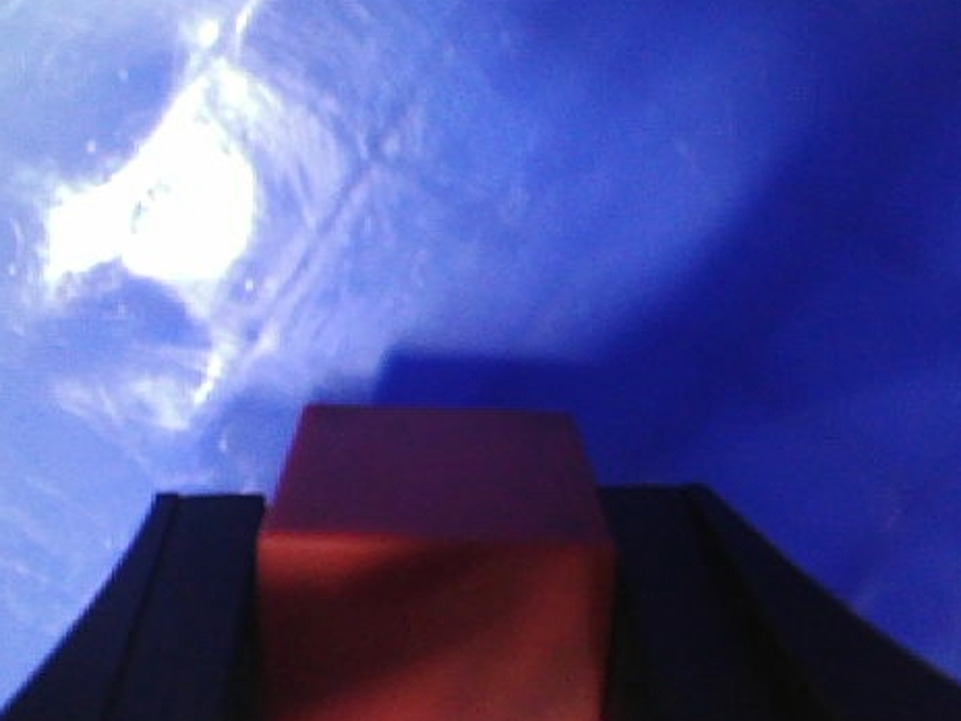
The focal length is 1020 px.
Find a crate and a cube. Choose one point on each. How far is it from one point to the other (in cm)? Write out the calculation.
Crate: at (181, 214), depth ≈ 16.2 cm
Cube: at (435, 618), depth ≈ 9.3 cm
Difference across the image ≈ 5.7 cm
Depth difference = 16.2 - 9.3 = 6.9 cm
Distance = √(difference across the image² + depth difference²) = √(5.7² + 6.9²) = 8.9 cm
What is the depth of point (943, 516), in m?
0.163
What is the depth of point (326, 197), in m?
0.162
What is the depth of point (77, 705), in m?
0.078
